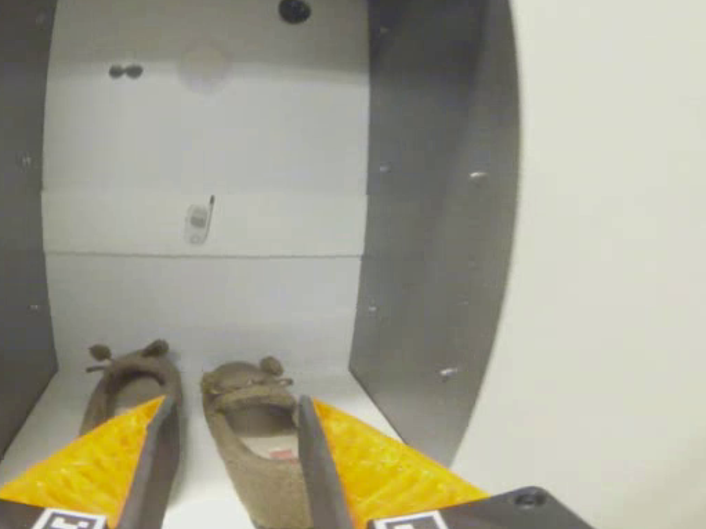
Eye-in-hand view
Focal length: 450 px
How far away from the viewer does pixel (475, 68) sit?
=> 28.0 cm
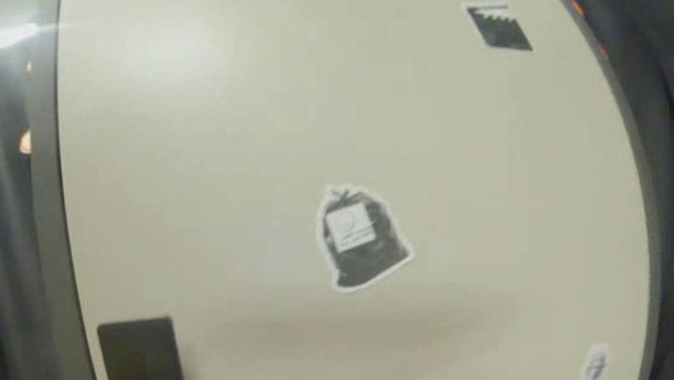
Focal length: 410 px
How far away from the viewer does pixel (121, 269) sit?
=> 14.9 cm
